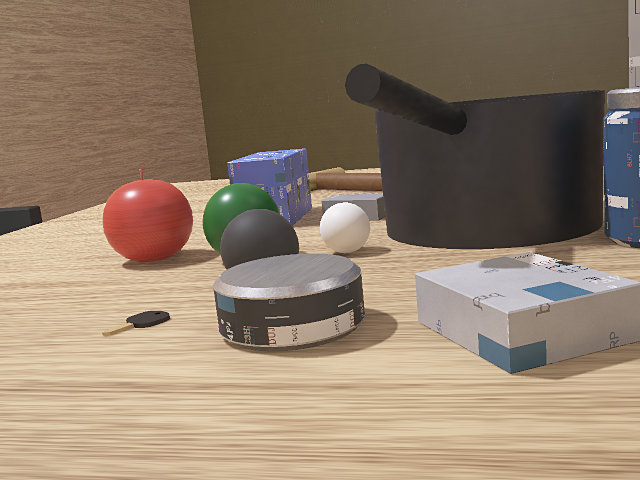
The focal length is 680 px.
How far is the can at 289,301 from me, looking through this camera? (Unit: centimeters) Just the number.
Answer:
35.0
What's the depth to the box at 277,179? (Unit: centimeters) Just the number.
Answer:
71.5
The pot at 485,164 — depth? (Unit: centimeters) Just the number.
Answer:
52.9
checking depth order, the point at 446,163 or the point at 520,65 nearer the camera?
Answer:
point at 446,163
